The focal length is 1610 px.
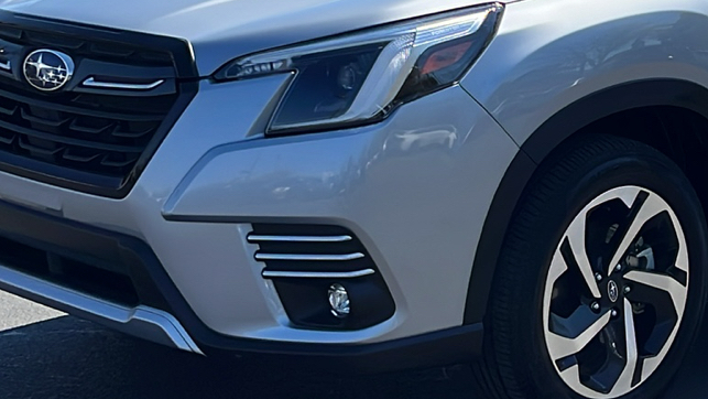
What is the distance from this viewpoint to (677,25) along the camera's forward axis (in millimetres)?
4061

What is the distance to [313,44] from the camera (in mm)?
3699

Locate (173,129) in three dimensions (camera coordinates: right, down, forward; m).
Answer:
(-0.40, -0.16, 3.72)

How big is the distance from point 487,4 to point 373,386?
4.27 ft

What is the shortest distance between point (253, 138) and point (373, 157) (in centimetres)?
27

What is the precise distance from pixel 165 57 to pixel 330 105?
0.41m

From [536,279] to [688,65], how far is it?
2.33 ft

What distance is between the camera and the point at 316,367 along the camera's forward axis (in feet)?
12.4

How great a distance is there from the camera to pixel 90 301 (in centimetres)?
396

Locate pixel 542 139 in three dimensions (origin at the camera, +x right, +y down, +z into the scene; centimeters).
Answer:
(45, -14, 381)

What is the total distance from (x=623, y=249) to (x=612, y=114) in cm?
35

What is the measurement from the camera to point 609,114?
13.0 feet

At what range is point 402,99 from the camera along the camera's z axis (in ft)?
12.0

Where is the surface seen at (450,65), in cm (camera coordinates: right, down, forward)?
(22, -31, 371)

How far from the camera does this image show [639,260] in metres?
4.15

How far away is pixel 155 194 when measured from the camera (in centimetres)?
371

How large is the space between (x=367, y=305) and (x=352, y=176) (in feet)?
1.03

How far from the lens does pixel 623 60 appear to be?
3944 mm

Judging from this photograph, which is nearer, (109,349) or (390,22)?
(390,22)

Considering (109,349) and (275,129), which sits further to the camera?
(109,349)
